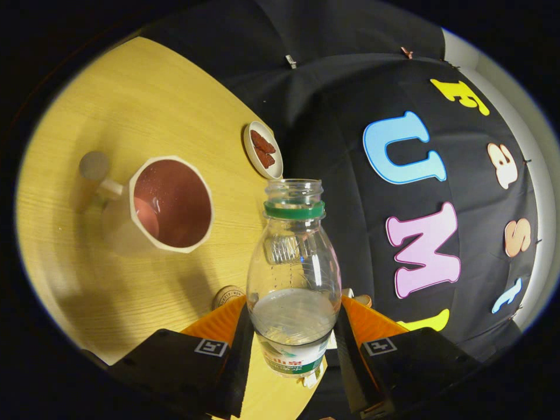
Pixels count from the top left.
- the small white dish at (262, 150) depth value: 594 millimetres
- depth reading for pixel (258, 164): 499 millimetres
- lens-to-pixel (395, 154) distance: 582 millimetres
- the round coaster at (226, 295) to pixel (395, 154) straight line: 710 millimetres
